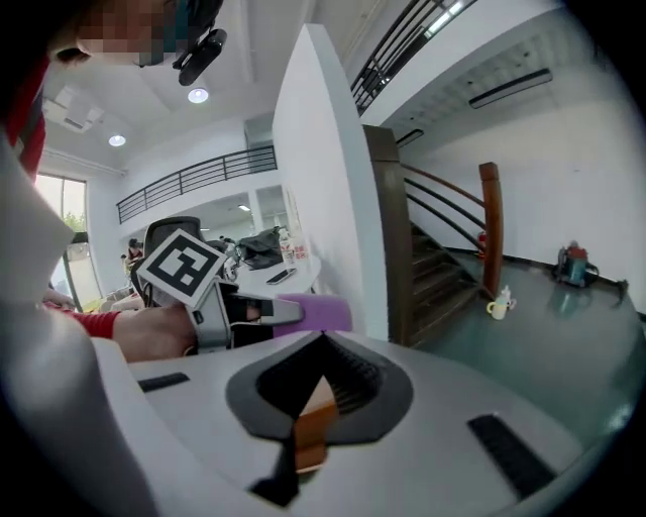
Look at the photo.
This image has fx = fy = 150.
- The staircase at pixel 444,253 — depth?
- About 135.9cm.
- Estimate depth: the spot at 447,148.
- Around 175.4cm.
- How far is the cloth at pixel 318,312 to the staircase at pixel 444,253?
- Looks like 172.7cm.
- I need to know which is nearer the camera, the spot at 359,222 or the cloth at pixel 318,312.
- the cloth at pixel 318,312
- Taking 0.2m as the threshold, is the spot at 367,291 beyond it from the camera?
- yes
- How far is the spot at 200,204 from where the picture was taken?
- It's roughly 320.9cm from the lens.
